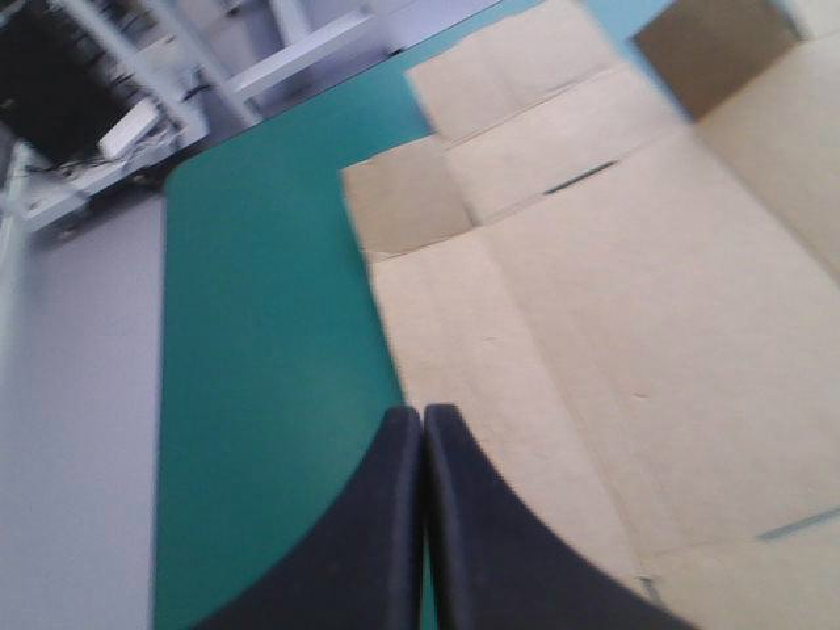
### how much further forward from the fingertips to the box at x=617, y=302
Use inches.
11.7

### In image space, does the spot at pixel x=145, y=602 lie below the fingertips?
yes

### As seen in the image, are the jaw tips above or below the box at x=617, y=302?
below

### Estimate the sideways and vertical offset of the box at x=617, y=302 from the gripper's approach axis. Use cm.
13.5 to the right; 9.3 down

